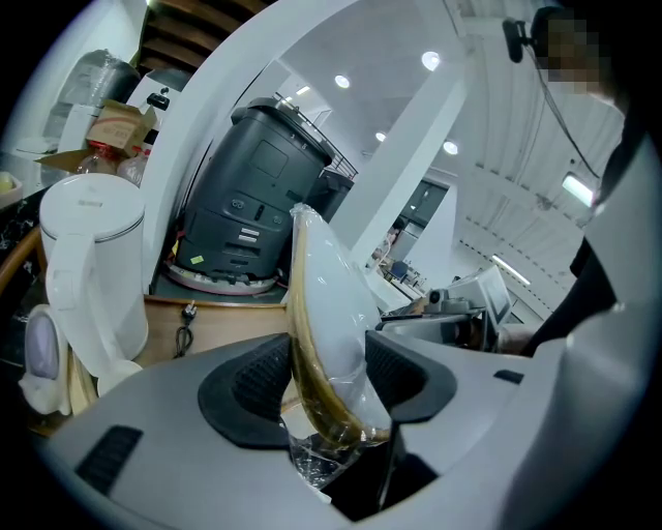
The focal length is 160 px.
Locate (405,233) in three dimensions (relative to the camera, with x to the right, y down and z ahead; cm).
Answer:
(284.9, -102.9, 543.7)

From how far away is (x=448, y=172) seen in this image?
13.404 feet

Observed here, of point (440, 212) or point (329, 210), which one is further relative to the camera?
point (440, 212)

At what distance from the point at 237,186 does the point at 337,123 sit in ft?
19.95

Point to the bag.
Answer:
(323,310)

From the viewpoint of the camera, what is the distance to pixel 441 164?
3.96 metres

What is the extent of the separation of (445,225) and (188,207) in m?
6.07

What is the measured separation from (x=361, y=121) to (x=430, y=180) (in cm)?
332.8

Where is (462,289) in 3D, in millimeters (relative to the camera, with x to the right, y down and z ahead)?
(165, 35, 157)

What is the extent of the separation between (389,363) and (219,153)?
2.850 feet

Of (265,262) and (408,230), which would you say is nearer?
(265,262)

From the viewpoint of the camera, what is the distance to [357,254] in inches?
32.03

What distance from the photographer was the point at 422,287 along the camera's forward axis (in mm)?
4626

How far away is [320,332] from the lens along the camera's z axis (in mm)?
95

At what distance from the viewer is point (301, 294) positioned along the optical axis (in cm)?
10.0

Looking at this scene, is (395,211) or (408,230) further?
(408,230)

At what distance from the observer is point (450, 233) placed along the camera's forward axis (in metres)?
4.33

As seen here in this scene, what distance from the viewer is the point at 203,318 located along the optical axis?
30.0 cm
